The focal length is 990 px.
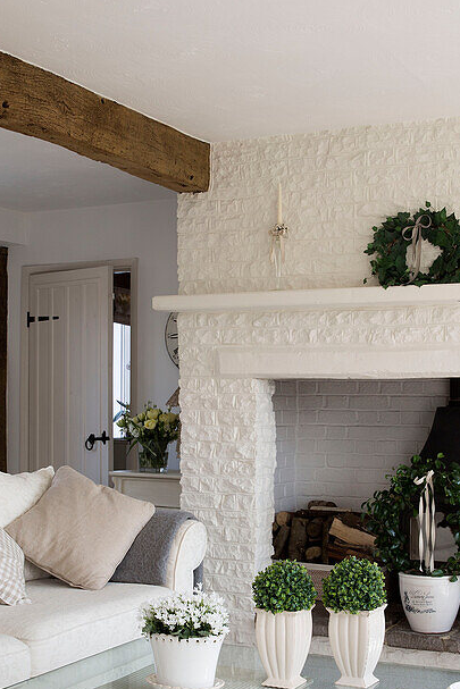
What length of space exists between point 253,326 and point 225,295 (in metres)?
0.22

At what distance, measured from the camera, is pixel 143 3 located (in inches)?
136

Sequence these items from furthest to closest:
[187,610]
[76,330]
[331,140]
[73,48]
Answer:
1. [76,330]
2. [331,140]
3. [73,48]
4. [187,610]

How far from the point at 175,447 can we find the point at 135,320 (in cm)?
96

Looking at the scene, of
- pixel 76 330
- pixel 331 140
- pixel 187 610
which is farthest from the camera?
pixel 76 330

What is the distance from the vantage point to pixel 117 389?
7.06m

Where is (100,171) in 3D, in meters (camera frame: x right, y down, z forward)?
(-0.78, -1.03, 6.09)

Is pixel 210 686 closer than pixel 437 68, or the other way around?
pixel 210 686

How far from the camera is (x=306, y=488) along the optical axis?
5693 millimetres

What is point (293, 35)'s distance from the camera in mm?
3727

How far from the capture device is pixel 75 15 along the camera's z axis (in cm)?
358

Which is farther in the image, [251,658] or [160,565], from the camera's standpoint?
[160,565]

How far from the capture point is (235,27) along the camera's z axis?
144 inches

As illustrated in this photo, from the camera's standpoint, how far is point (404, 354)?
15.6 feet

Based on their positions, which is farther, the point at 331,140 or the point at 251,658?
the point at 331,140

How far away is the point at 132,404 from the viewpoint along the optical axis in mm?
6923

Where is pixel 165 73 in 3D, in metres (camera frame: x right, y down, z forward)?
(-0.26, -1.11, 4.18)

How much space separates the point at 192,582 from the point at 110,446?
113 inches

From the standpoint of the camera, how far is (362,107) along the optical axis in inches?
183

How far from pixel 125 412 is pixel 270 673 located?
4449 millimetres

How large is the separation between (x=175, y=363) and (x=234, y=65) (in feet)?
9.60

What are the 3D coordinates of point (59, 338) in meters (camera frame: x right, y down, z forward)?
(-1.24, -0.04, 7.31)

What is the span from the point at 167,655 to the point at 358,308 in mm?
2684
